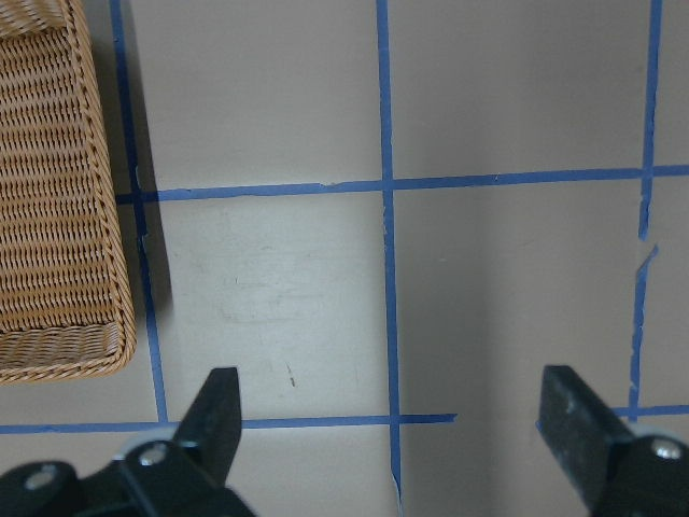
depth of point <263, 211>
(Unit: metres) -> From the viewpoint of this photo, point <263, 211> is 0.473 metres away.
Where along the depth axis is point <534, 410>, counting from the camera, in metres? -> As far as I can tell, point <534, 410> is 0.502 metres from the camera.
Please report the distance between the lens and point <234, 101>. (Unit: metres) -> The distance between the lens and point <234, 101> is 0.456 metres.
Guess how far point <656, 158> is from the lens. (Unit: metres) -> Measured from the camera, point <656, 158> is 0.455 metres away.
Tell me the distance from the viewpoint to point <465, 139>. (Unit: metres) -> The estimated depth of point <465, 139> from the camera is 0.457 metres.
what depth is point <103, 439> at
(Unit: metres) -> The estimated depth of point <103, 439> from the camera is 0.520 metres.
Find the depth of point <545, 97>. (Unit: metres) -> The distance from the camera to point <545, 97> is 0.448 metres.
